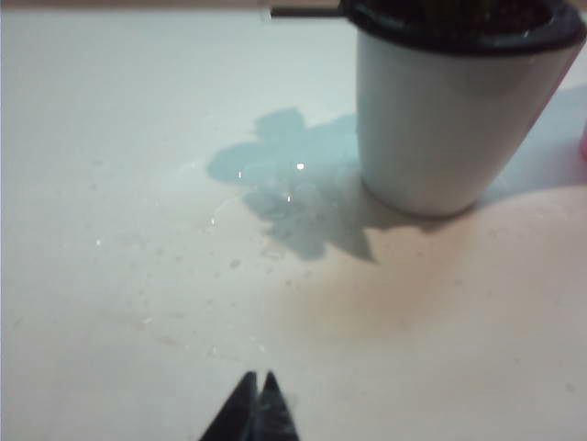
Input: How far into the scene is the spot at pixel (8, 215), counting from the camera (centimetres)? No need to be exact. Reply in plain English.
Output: The distance between the lens and the spot at pixel (8, 215) is 28 cm.
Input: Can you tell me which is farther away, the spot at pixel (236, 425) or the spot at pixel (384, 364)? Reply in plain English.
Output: As for the spot at pixel (236, 425) and the spot at pixel (384, 364), the farther away is the spot at pixel (384, 364).
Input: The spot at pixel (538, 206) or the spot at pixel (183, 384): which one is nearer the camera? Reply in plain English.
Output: Of the spot at pixel (183, 384) and the spot at pixel (538, 206), the one nearer the lens is the spot at pixel (183, 384).
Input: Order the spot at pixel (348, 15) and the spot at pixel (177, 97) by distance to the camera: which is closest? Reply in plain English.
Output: Comparing the spot at pixel (348, 15) with the spot at pixel (177, 97), the nearer to the camera is the spot at pixel (348, 15).
